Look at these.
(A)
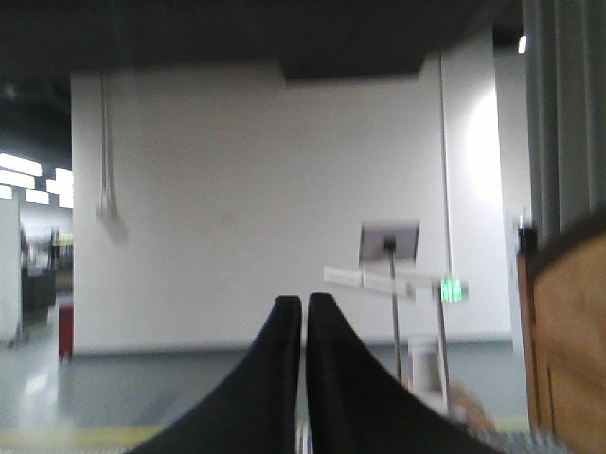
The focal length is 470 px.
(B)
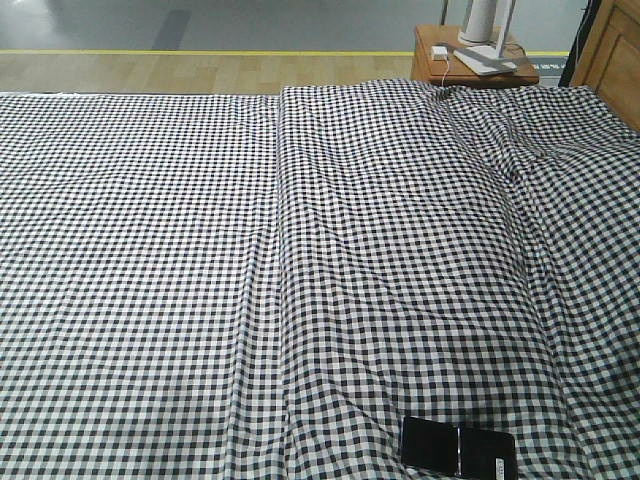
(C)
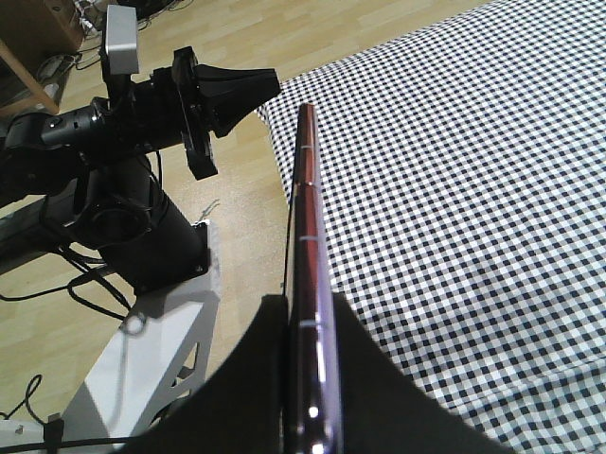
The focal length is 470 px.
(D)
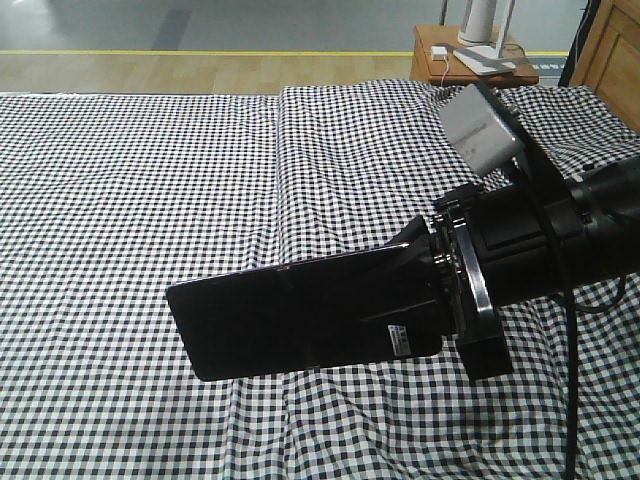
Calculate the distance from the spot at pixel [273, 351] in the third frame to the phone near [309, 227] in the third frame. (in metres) 0.04
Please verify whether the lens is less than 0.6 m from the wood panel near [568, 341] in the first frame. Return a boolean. False
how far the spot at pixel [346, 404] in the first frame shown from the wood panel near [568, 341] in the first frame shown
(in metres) 1.37
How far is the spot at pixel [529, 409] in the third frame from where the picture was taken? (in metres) 0.61
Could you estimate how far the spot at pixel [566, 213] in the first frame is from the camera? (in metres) 1.38
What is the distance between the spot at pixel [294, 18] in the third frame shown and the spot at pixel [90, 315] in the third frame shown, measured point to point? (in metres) 1.83
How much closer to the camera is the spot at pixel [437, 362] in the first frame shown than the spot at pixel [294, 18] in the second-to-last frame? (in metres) 0.68
